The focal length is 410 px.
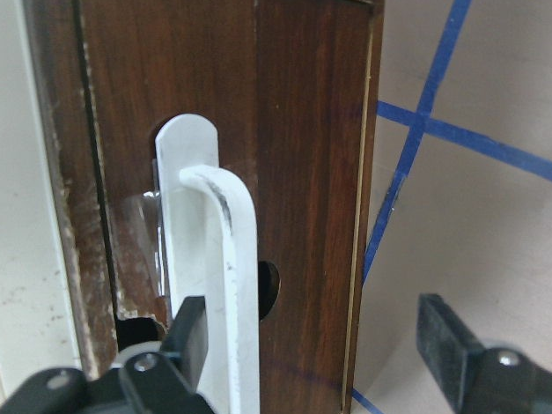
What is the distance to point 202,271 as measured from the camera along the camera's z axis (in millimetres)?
186

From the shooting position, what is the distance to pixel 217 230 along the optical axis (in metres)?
0.178

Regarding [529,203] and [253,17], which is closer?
[253,17]

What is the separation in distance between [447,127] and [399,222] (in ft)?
0.236

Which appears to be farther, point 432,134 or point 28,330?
point 432,134

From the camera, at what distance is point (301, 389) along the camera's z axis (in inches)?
11.56

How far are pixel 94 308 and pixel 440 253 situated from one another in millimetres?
209

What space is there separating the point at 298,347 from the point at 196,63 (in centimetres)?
19.3

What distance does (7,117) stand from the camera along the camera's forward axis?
0.129 metres

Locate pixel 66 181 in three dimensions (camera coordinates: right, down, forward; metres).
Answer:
(-0.072, -0.009, 0.141)

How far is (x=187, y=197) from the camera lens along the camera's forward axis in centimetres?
17.1

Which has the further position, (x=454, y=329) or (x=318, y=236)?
(x=318, y=236)

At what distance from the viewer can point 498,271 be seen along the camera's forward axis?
24.6 centimetres

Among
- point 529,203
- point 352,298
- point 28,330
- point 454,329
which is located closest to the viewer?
point 454,329

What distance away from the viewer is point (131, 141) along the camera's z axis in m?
0.155

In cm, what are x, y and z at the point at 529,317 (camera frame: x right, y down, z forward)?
(15.0, 6.5, 24.0)

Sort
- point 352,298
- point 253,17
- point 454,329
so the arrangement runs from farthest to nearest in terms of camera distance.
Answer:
point 352,298, point 253,17, point 454,329

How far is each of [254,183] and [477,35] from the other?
14.8 centimetres

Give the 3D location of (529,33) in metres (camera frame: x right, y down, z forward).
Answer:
(0.130, -0.088, 0.208)

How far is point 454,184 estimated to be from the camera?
25.2 cm

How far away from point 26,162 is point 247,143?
9.5 cm

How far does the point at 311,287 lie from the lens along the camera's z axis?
0.270 metres

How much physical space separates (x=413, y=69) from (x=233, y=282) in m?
0.178
